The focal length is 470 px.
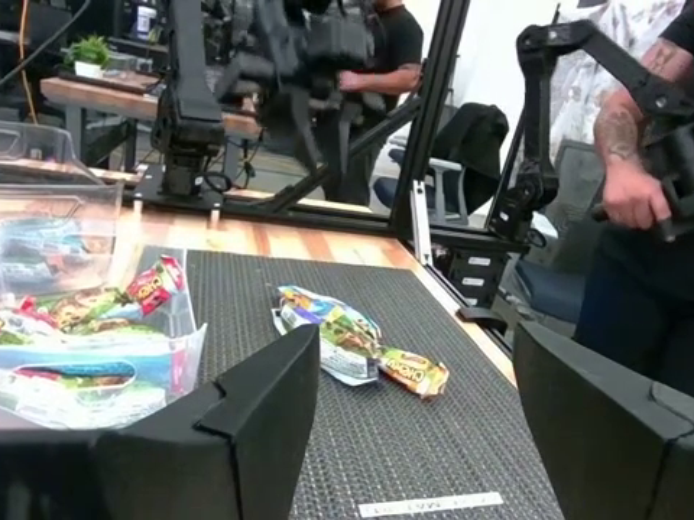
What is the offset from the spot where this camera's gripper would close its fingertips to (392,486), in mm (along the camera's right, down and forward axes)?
(14, 132, 202)

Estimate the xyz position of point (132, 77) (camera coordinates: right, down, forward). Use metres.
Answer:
(-0.980, -0.839, 2.213)

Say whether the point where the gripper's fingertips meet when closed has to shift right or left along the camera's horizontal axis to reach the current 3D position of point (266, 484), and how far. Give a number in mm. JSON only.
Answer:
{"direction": "left", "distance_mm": 30}

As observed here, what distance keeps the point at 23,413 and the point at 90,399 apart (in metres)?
0.03

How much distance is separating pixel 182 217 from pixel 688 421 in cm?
71.5

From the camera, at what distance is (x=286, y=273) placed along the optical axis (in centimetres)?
59.7

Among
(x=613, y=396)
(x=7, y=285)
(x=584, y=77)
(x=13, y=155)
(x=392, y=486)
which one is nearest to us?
(x=613, y=396)

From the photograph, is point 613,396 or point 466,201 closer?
point 613,396

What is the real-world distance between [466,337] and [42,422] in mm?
400

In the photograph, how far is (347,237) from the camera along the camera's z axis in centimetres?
78.5

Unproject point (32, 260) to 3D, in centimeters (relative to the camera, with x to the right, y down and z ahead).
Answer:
(-27.1, 0.1, 42.1)

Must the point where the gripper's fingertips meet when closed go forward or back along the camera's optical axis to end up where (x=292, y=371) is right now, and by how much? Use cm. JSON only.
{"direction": "back", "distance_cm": 2.5}

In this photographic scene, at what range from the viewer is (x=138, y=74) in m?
2.31

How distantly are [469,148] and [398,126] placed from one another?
2.06 m

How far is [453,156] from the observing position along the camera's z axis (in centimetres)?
269.4

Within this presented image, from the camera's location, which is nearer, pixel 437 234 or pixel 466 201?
pixel 437 234

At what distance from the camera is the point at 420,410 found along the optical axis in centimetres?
39.2

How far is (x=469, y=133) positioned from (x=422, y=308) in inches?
89.78

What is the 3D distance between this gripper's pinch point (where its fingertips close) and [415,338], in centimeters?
40.8

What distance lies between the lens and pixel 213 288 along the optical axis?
1.722ft

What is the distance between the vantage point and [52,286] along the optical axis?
442 mm

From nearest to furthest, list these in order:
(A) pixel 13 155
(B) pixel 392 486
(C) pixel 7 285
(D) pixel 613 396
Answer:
1. (D) pixel 613 396
2. (B) pixel 392 486
3. (C) pixel 7 285
4. (A) pixel 13 155

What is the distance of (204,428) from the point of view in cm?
6.2

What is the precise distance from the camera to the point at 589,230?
2189mm

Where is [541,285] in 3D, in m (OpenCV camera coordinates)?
(0.843, 0.110, 1.971)

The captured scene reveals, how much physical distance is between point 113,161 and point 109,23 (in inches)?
33.80

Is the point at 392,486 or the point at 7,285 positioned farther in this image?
the point at 7,285
